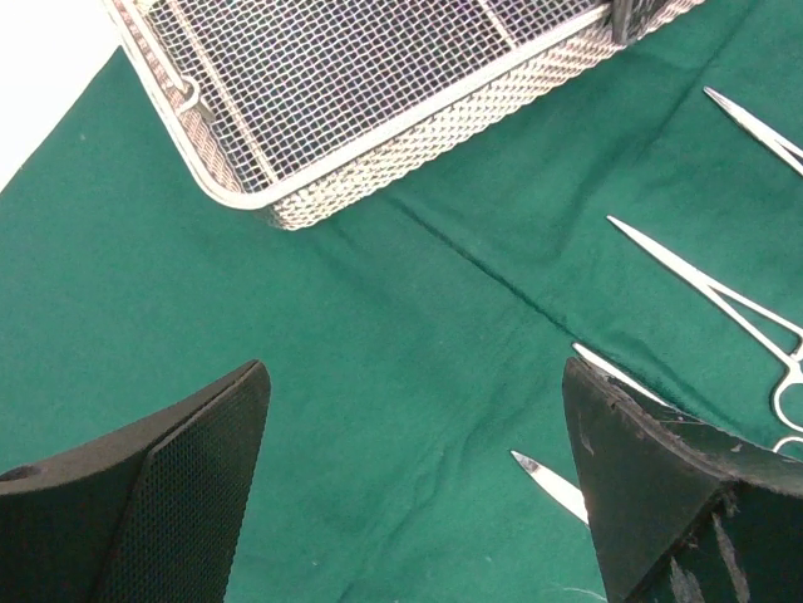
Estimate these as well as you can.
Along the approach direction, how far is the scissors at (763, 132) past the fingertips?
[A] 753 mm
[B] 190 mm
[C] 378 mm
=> [B]
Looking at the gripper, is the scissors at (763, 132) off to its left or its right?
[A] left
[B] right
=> [B]
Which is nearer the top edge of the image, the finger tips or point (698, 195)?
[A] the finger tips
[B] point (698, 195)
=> [B]
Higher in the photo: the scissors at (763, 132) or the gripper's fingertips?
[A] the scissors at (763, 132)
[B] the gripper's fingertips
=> [A]
